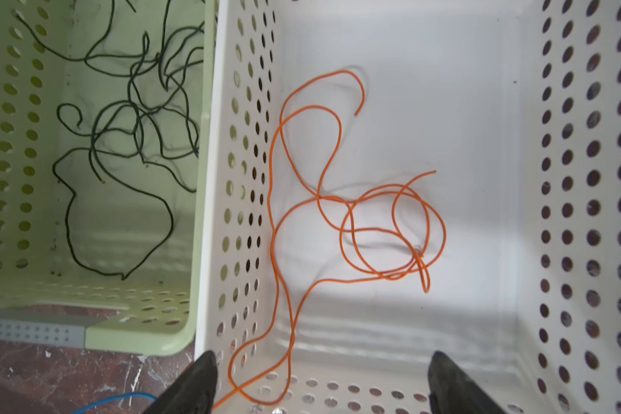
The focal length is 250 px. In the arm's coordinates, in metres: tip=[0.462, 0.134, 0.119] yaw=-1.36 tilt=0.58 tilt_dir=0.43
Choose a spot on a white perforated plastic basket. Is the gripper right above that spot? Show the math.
White perforated plastic basket: pixel (522, 94)
Going straight down, the gripper lands at: (340, 301)
Gap right in the picture: about 0.134 m
Gap up in the picture: about 0.145 m
Picture right, in the arm's axes = (cos(yaw), sin(yaw)) = (cos(-1.36), sin(-1.36)) = (0.209, -0.978)
Picture up, in the arm's axes = (-sin(yaw), cos(yaw)) = (0.978, 0.209)
Move = gap right * picture right + gap up * picture up = 0.134 * (0.209, -0.978) + 0.145 * (0.978, 0.209) = (0.170, -0.101) m
Target = tip + move = (0.462, 0.134) + (0.170, -0.101) = (0.632, 0.033) m
Length of the move = sqrt(0.170^2 + (-0.101)^2) = 0.198 m
Lined up (within 0.02 m)? 0.198 >= 0.02, so no
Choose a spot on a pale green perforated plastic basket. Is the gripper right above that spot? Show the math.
Pale green perforated plastic basket: pixel (26, 273)
Going straight down, the gripper lands at: (340, 301)
Gap right in the picture: about -0.269 m
Gap up in the picture: about 0.016 m
Picture right, in the arm's axes = (cos(yaw), sin(yaw)) = (cos(-1.36), sin(-1.36)) = (0.209, -0.978)
Picture up, in the arm's axes = (-sin(yaw), cos(yaw)) = (0.978, 0.209)
Move = gap right * picture right + gap up * picture up = -0.269 * (0.209, -0.978) + 0.016 * (0.978, 0.209) = (-0.041, 0.266) m
Target = tip + move = (0.462, 0.134) + (-0.041, 0.266) = (0.421, 0.400) m
Length of the move = sqrt((-0.041)^2 + 0.266^2) = 0.269 m
Lined up (within 0.02 m)? 0.269 >= 0.02, so no
